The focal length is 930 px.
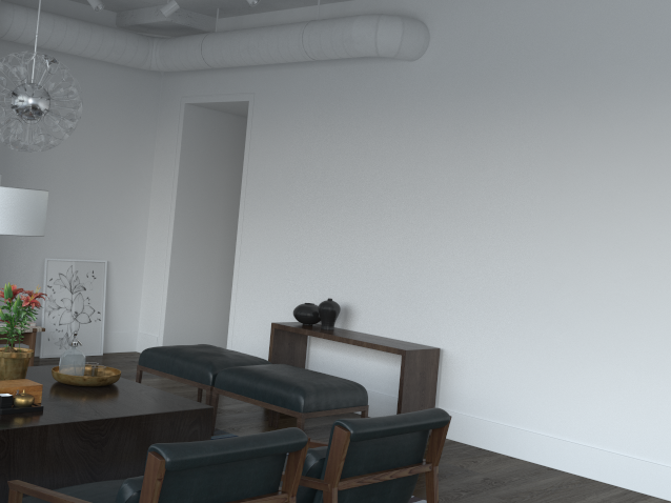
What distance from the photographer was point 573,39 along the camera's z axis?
19.7 feet

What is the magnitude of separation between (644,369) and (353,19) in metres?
3.20

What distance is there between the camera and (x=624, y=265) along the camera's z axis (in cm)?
572

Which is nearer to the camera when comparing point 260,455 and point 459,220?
point 260,455

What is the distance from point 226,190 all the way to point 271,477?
620 centimetres

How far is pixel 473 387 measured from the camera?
6.47 m

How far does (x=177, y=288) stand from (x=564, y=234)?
14.0 feet

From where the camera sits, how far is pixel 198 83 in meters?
8.75

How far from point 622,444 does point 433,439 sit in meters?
2.17

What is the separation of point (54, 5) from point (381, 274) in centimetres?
389

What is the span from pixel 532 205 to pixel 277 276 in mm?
2531

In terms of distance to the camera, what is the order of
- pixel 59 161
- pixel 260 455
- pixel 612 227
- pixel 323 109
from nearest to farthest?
pixel 260 455 < pixel 612 227 < pixel 323 109 < pixel 59 161

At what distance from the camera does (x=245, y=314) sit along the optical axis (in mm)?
8140

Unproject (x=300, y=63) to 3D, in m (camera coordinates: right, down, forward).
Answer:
(-0.30, -1.58, 7.79)

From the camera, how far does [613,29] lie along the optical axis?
19.1ft

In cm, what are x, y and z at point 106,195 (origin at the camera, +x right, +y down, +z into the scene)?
(-216, -53, 883)

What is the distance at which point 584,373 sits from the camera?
232 inches

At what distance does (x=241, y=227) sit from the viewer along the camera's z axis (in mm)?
8237

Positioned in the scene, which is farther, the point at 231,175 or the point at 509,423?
the point at 231,175

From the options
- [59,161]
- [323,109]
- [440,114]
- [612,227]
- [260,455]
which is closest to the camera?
[260,455]

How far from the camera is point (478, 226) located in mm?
6484

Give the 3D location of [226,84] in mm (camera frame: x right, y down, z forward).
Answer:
(-993, -1522, 8455)

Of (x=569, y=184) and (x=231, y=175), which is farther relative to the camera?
(x=231, y=175)
